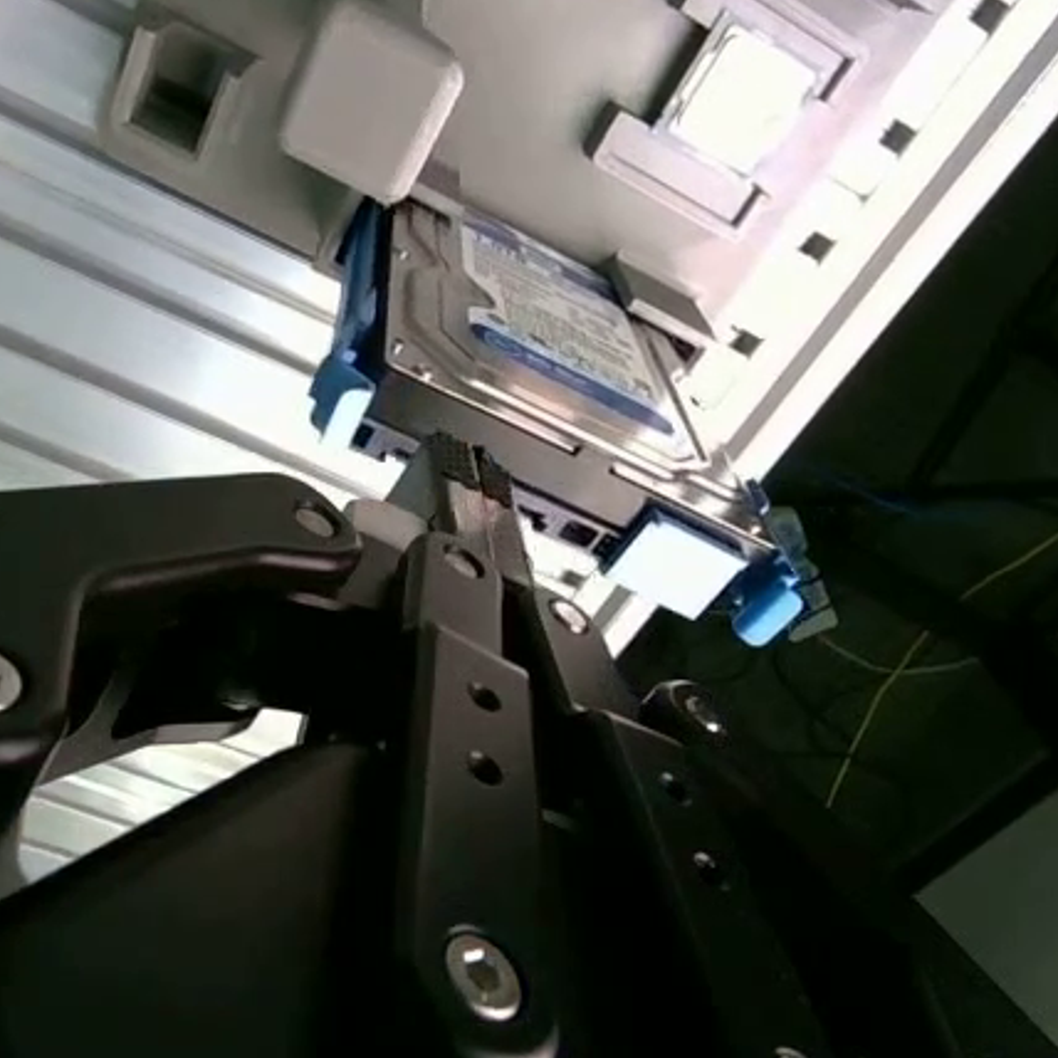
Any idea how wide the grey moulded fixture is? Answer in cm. 2.8 cm.
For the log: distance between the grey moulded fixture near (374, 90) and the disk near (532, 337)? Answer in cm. 8.4 cm.
